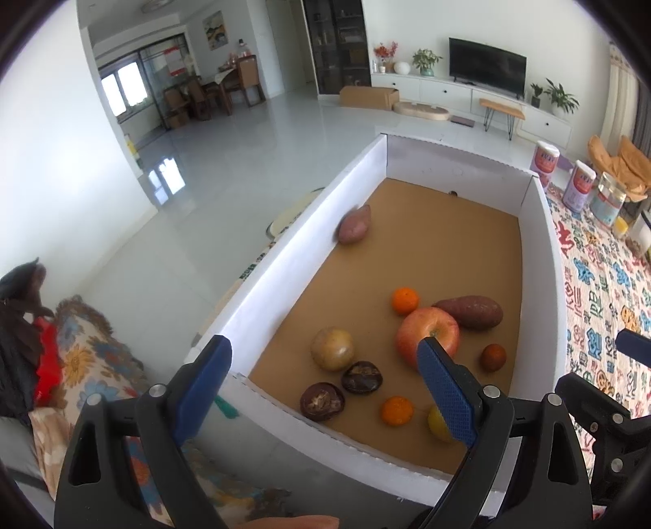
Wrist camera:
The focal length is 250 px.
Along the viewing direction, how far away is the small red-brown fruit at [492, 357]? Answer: Looks like 214 mm.
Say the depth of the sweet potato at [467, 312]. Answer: It's about 244 mm away.
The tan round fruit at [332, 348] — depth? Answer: 238 mm from the camera.
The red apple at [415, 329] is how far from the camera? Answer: Around 226 mm.
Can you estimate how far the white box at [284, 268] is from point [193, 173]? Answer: Best guess: 2143 mm.
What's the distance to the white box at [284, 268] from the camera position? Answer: The camera is 265 mm from the white box at [284, 268].
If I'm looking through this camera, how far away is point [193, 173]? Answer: Somewhere near 1898 mm.
